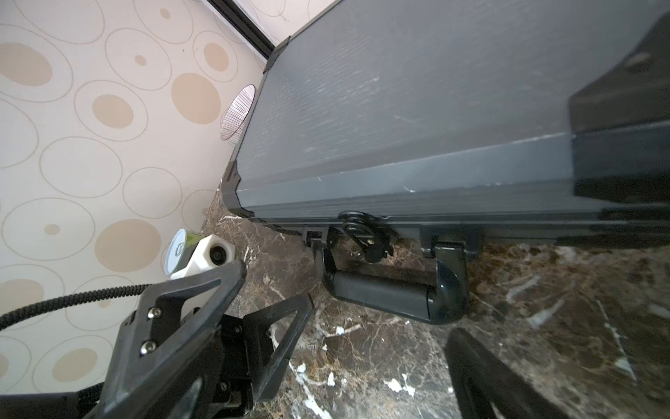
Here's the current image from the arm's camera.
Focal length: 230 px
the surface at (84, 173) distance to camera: 17 in
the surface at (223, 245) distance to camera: 10 in
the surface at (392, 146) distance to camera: 5 in
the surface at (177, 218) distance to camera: 22 in
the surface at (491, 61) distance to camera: 4 in
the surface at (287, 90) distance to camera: 9 in
